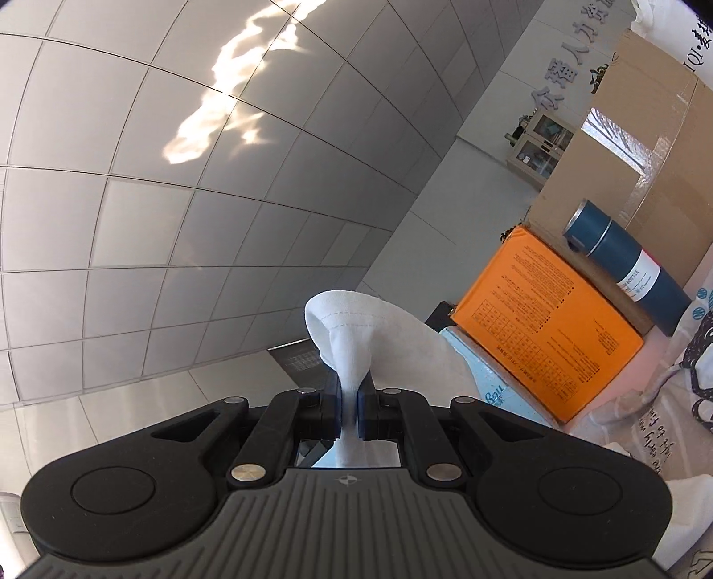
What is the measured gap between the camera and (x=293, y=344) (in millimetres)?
4526

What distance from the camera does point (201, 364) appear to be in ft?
10.404

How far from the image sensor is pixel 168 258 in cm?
202.9

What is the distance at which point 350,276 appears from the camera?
14.387 ft

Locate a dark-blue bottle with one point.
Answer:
[624,262]

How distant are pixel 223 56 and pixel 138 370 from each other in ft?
8.220

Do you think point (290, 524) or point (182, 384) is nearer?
point (290, 524)

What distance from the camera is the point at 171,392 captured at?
270.9cm

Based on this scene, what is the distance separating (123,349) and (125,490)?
275.7 centimetres

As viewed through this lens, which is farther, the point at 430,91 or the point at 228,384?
the point at 228,384

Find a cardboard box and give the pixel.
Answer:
(624, 156)

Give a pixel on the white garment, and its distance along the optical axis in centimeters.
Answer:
[352, 320], 13.2 centimeters

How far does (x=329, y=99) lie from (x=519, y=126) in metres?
2.411

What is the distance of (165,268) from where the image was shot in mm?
2061

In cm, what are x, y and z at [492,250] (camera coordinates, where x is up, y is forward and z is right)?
(56.9, 375.5, 179.7)

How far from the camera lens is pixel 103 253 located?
62.07 inches

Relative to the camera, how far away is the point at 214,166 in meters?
1.827

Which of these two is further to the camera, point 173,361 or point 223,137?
point 173,361

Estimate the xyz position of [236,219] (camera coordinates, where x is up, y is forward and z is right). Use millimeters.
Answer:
(558, 2287, -785)

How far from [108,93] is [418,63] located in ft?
8.134

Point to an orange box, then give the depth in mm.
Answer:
(547, 320), 448 mm
